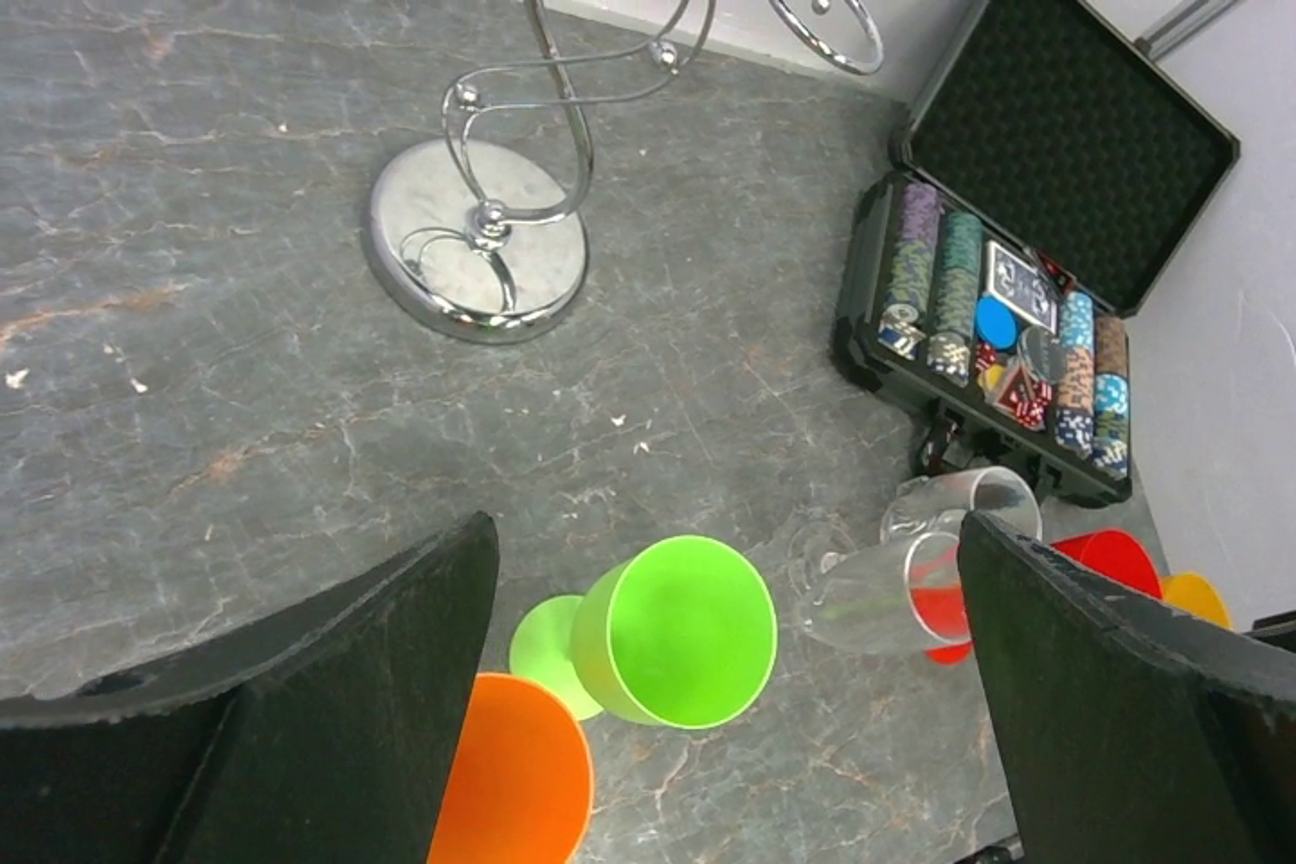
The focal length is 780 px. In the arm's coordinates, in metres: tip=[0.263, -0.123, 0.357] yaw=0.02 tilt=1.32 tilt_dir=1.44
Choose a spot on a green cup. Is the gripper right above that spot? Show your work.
Green cup: at (670, 648)
Where the gripper would land: (427, 682)
Offset right in the picture: about 0.087 m
Offset up in the picture: about 0.008 m
Picture right, in the arm's axes = (cos(yaw), sin(yaw)) = (cos(0.02), sin(0.02)) = (1.000, 0.020)
Picture up, in the arm's axes = (-sin(yaw), cos(yaw)) = (-0.020, 1.000)
Move = offset right * picture right + offset up * picture up = 0.087 * (1.000, 0.020) + 0.008 * (-0.020, 1.000) = (0.087, 0.010) m
Target = tip + move = (0.263, -0.123) + (0.087, 0.010) = (0.350, -0.113) m
Length of the move = sqrt(0.087^2 + 0.010^2) = 0.088 m
Lined up (within 0.02 m)? 0.088 >= 0.02, so no
